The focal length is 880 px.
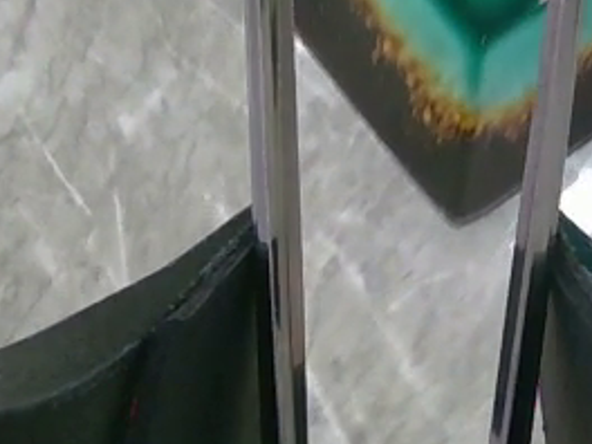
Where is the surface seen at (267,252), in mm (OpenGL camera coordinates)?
(-4, -4, -133)

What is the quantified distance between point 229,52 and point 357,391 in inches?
5.50

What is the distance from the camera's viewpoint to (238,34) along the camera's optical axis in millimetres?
312

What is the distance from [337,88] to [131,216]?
108mm

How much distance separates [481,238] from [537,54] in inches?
2.96

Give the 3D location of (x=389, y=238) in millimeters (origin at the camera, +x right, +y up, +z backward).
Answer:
(35, -6, -326)

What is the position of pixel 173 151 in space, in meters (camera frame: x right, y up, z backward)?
(-0.044, 0.027, -0.335)

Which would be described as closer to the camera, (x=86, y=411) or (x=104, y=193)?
(x=86, y=411)

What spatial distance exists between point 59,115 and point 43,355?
26.4cm

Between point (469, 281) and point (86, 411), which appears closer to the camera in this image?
point (86, 411)

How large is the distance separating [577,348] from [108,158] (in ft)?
0.872

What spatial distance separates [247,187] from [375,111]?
69mm

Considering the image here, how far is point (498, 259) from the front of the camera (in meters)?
0.318

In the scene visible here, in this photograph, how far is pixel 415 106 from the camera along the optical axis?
28.4 cm

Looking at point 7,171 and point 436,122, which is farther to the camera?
point 7,171

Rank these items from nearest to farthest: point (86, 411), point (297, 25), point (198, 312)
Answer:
1. point (86, 411)
2. point (198, 312)
3. point (297, 25)

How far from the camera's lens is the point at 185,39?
318 mm

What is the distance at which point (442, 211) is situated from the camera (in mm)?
289

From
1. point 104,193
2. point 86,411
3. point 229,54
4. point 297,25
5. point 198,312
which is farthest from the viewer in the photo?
point 104,193

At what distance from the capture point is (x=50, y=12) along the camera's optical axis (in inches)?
12.89

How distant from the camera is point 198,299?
104 millimetres

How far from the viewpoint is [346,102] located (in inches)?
12.25

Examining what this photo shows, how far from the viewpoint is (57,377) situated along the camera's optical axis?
83 millimetres
